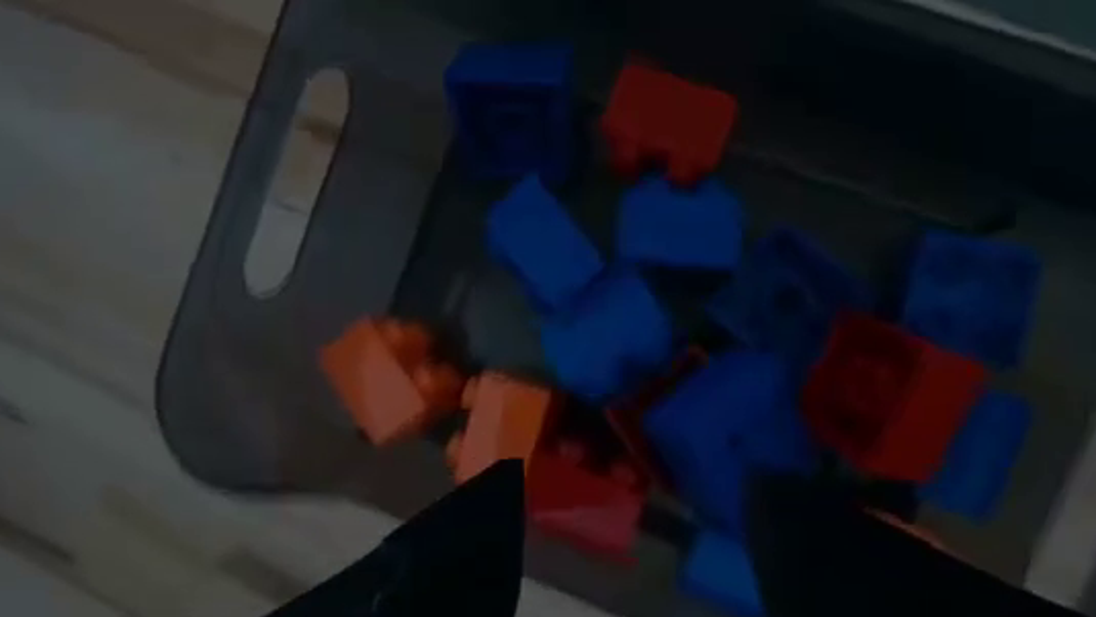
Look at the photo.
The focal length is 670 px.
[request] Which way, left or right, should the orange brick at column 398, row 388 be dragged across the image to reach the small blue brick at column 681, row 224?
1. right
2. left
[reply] 1. right
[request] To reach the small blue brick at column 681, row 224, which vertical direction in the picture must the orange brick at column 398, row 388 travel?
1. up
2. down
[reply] 1. up
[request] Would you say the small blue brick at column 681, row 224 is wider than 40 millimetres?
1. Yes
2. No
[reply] 2. No
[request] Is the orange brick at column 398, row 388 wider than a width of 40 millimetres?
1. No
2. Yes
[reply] 1. No
